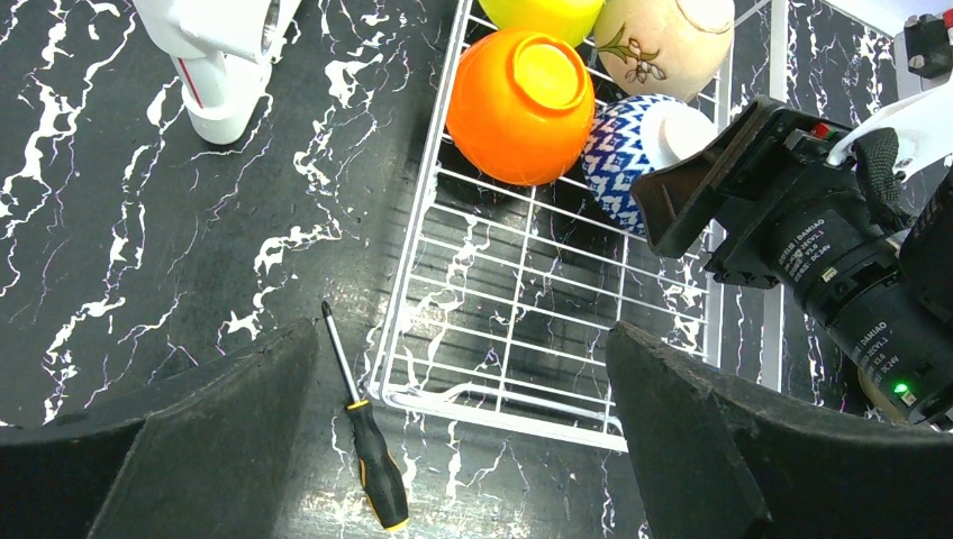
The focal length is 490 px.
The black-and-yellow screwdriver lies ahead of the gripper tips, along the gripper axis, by 0.014 metres.
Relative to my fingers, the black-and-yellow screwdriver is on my left.
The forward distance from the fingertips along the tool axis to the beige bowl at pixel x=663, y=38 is 0.290 metres.
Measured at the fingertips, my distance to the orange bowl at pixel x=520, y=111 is 0.207 metres.
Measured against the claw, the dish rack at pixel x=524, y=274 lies right.
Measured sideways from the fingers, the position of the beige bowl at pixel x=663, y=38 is 0.151 metres to the right.
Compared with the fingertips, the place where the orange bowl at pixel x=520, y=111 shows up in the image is higher.
